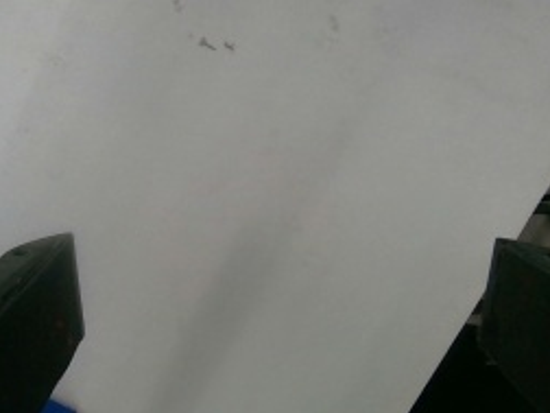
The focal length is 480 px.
Quick check: how far is the point at (180, 140) from the point at (339, 228)? Use cm. -> 9.1
Is the point at (387, 405) or the point at (520, 282) the nearer one? -> point at (520, 282)
How much distance separates the camera from the point at (417, 195)? Use cm. -> 24.9
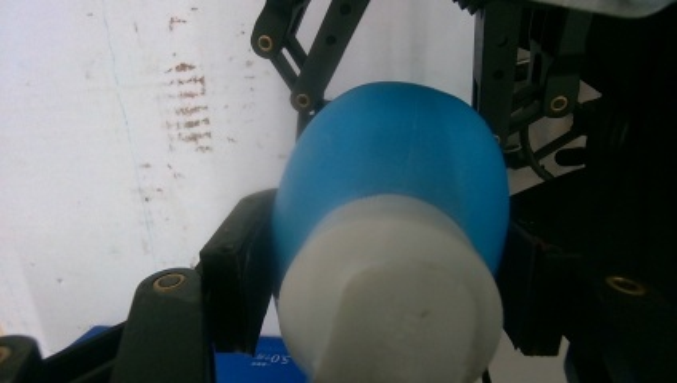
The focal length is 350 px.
Quick check: how far is the point at (142, 217) from the point at (407, 214)? Use cm. -> 32.1
Is the point at (142, 217) or the point at (411, 165) the nearer one? -> point at (411, 165)
How much distance separates the camera from the point at (155, 106)? Use cm. -> 28.8
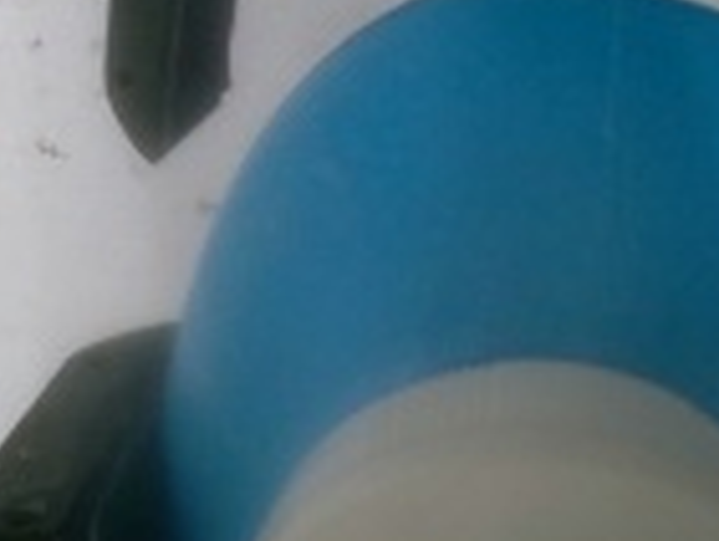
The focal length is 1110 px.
Quick check: how far is the point at (99, 181) from the point at (670, 318)? Use cm. -> 24.1
Is the point at (160, 375) or the point at (670, 318) the nearer one? -> point at (670, 318)
How much distance separates the camera from the point at (512, 252)? Use cm. -> 7.7
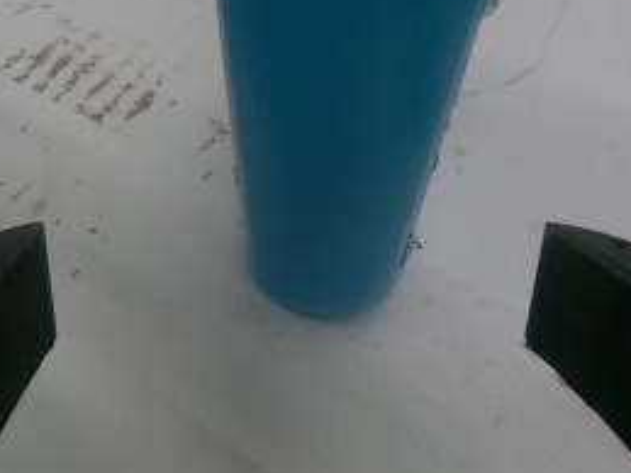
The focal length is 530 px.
Quick check: how far is the point at (213, 230) from the point at (571, 210)? Use cm. -> 12.6
Is the point at (571, 210) or the point at (203, 374) the nearer one? -> point at (203, 374)
How much distance separates the camera from the point at (213, 230)? Use cm. -> 18.5
